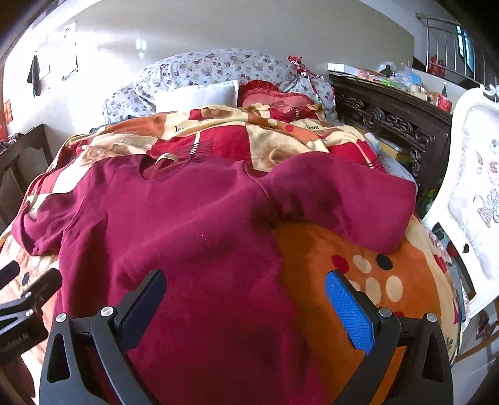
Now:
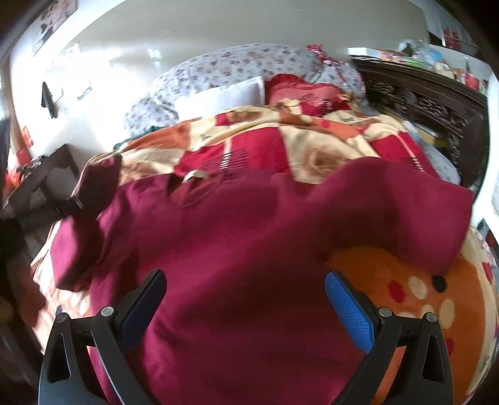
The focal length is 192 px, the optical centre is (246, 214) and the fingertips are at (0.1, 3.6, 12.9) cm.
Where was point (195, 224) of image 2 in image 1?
[162, 195]
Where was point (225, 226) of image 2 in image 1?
[188, 197]
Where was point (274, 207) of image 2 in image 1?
[232, 186]
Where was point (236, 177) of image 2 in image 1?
[202, 161]
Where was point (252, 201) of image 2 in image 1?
[213, 179]
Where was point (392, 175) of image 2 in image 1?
[337, 167]
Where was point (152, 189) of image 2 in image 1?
[126, 165]
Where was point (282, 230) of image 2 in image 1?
[236, 201]
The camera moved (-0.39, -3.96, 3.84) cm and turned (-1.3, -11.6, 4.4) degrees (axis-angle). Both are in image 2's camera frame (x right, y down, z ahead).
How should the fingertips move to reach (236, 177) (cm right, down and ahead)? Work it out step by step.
In image 1: (202, 161)
Lens distortion: too large to triangulate
Estimated depth ≈ 29.8 cm
Right of the camera ≈ -1.6 cm
Down from the camera ≈ -5.9 cm
From the fingertips = (right, down, depth) - fingertips = (-1.6, -5.9, 29.8) - (0.1, 3.6, 12.9) = (-1.7, -9.5, 16.9) cm
If I closed now, would that point be between the fingertips? no
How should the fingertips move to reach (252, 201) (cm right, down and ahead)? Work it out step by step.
In image 1: (213, 179)
Lens distortion: small
With the camera's turn undone = (213, 179) rotated by (1.3, 11.6, -4.4) degrees = (249, 176)
Shift in y = 176 - 201 = -25 px
Pixels from centre = 176 - 214 = -38 px
Depth = (focal length · move down - pixels from centre · move ahead) / shift = (192 · (-3.96) - (-38) · 3.84) / (-25) = (-760.32 - (-145.92)) / (-25) = -614.4 / (-25) = 24.6 cm
Right of the camera = (x - centre x) · depth / focal length = (252 - 246) · 24.6 / 192 = 0.8 cm
Down from the camera = (y - centre y) · depth / focal length = (201 - 214) · 24.6 / 192 = -1.7 cm
From the fingertips = (right, down, depth) - fingertips = (0.8, -1.7, 24.6) - (0.1, 3.6, 12.9) = (0.7, -5.3, 11.7) cm
If I closed now, would that point be between the fingertips? no
